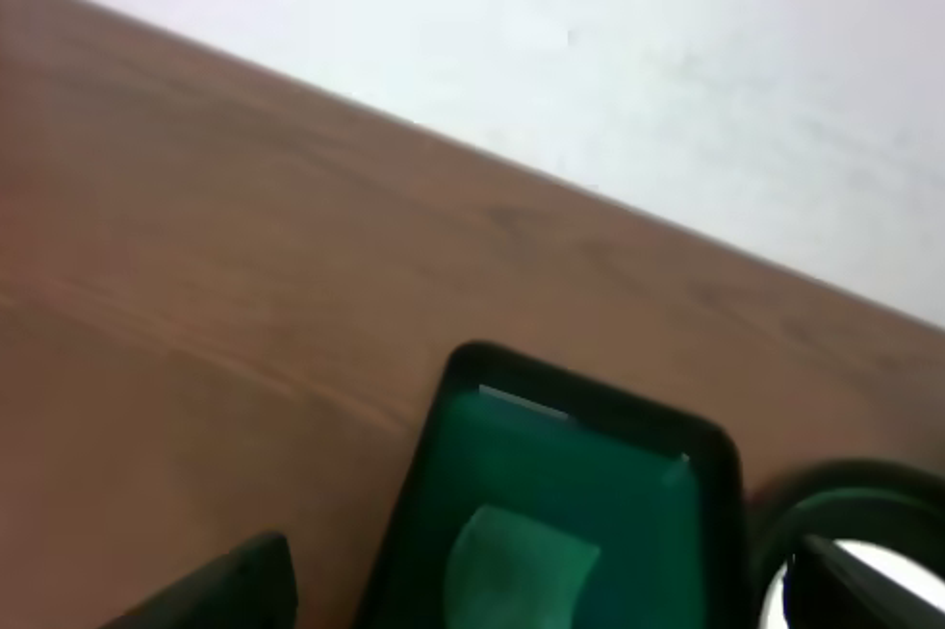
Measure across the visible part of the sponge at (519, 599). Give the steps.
True size ≈ 6.3 cm
Opposite edges: (445, 599), (576, 599)
Size in the image = 576 − 445 = 131 px
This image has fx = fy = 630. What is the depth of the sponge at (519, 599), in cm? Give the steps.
Depth = focal length × true size / size in the image = 630 × 6.3 / 131 = 30.3 cm
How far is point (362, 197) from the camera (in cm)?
51.3
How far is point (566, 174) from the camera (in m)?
0.619
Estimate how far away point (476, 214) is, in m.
0.546
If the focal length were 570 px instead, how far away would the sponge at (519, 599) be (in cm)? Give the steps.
Depth = focal length × true size / size in the image = 570 × 6.3 / 131 = 27.4 cm
